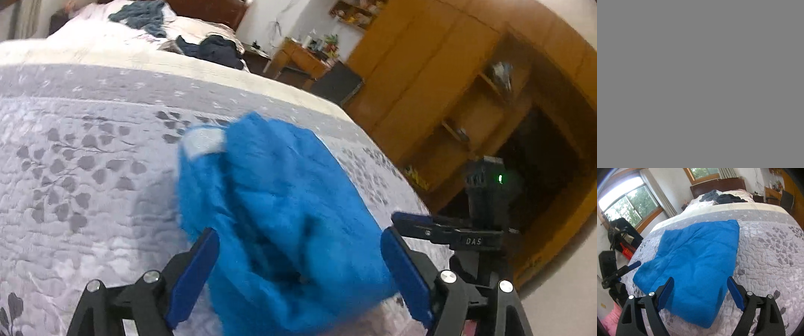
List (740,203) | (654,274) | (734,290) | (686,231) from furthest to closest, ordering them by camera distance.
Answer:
(740,203) > (686,231) > (654,274) > (734,290)

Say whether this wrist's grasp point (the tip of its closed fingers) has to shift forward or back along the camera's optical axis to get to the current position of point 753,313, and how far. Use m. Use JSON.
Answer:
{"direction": "back", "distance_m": 0.087}

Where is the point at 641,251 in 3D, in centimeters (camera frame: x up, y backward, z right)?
(4.5, -60.5, -55.9)

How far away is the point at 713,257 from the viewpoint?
0.18 m

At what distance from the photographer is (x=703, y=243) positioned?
21.4 centimetres

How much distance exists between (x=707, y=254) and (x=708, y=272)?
48 millimetres

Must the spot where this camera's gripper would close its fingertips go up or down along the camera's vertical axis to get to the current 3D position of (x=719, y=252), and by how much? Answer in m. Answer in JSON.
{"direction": "up", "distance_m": 0.046}

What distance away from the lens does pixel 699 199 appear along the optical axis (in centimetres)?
197.6

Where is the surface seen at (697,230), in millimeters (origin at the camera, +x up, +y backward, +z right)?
(85, -248, -10)

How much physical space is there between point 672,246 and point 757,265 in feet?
0.90

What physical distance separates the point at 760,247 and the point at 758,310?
217 mm

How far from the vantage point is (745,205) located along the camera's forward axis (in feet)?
1.46

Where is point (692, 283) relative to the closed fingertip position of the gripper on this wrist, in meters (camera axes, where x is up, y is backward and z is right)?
(-0.016, -0.021, -0.017)

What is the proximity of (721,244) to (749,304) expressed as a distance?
171 millimetres

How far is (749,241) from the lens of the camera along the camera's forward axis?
0.27 metres

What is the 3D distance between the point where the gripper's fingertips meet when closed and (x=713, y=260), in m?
0.06

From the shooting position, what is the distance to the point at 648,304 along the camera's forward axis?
0.05 meters

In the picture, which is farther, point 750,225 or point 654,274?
point 750,225

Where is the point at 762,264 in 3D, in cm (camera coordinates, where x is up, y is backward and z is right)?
(-2.6, -20.2, 20.0)

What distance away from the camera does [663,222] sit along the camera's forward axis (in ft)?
2.73

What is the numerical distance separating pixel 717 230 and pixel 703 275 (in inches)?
6.01

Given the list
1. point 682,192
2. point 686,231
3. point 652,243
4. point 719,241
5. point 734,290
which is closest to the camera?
point 734,290

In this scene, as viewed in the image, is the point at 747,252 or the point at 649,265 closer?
the point at 649,265

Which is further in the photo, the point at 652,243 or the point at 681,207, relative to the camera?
the point at 681,207

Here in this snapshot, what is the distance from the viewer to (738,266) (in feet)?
0.77

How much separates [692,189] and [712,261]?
3.07m

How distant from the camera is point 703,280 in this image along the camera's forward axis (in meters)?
0.15
